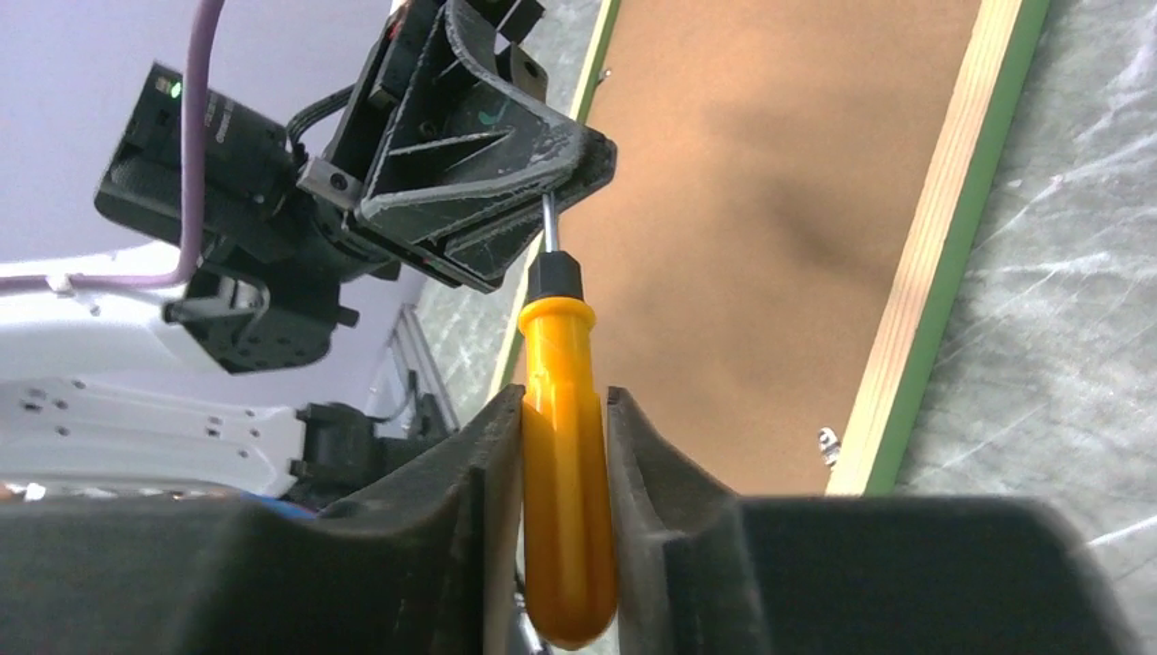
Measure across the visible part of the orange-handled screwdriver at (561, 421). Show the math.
Real span: about 1.7 cm
Endpoints: (521, 423), (600, 421)
Span in pixels = sqrt((600 - 521)^2 + (423 - 421)^2) = 79 px
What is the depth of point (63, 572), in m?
0.031
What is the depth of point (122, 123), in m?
0.586
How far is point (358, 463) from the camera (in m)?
0.518
